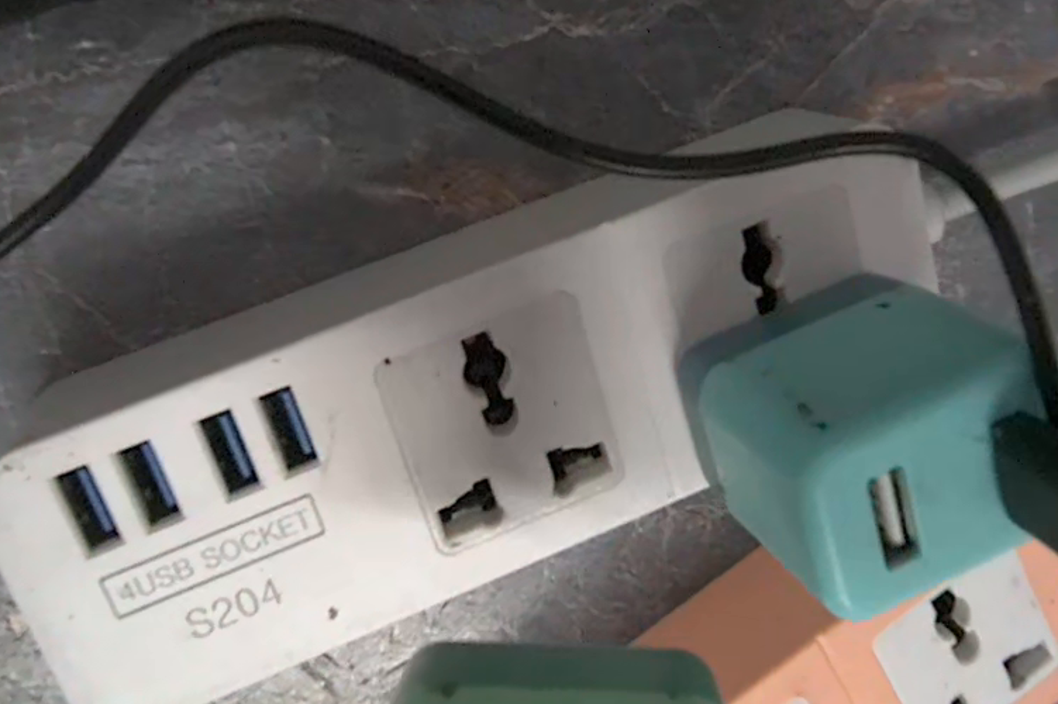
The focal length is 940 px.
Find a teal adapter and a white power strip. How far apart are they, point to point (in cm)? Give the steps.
Teal adapter: at (851, 399), depth ≈ 12.3 cm
White power strip: at (306, 469), depth ≈ 14.8 cm
Gap across the image ≈ 7.9 cm
Depth gap = 14.8 - 12.3 = 2.5 cm
Straight-line distance = √(gap across the image² + depth gap²) = √(7.9² + 2.5²) = 8.3 cm
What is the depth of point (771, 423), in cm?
12.7
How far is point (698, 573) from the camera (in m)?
0.203
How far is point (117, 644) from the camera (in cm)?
14.6
